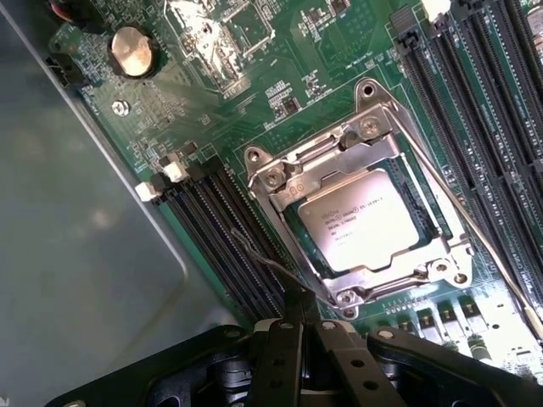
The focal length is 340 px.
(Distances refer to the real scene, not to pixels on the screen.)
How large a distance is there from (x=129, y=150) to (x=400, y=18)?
13.3 cm

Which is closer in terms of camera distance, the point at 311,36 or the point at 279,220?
the point at 311,36

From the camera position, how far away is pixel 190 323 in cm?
16.8

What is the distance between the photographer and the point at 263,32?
132 mm

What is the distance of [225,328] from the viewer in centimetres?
10.7

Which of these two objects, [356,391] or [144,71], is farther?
[144,71]

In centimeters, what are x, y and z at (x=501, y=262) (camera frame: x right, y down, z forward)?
(9.9, 2.4, 14.1)

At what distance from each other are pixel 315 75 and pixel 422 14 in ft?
0.14

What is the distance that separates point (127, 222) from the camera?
0.16 metres

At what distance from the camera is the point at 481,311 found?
0.15m

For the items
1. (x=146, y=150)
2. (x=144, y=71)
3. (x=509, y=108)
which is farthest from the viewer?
(x=146, y=150)

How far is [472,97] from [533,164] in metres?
0.03

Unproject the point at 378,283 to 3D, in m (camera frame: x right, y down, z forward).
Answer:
(0.050, 0.036, 0.156)

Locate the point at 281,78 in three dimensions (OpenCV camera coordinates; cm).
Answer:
(0.4, -5.3, 13.7)

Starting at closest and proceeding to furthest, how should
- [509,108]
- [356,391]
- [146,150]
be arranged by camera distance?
[356,391] → [509,108] → [146,150]

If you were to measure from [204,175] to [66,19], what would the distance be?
0.265 feet

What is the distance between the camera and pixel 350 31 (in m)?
0.12

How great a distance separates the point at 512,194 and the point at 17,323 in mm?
181

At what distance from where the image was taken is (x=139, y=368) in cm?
8.5

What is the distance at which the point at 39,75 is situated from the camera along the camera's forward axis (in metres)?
0.15

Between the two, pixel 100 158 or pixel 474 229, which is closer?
pixel 474 229

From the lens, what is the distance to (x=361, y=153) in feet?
0.44

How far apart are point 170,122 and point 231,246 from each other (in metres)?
0.07
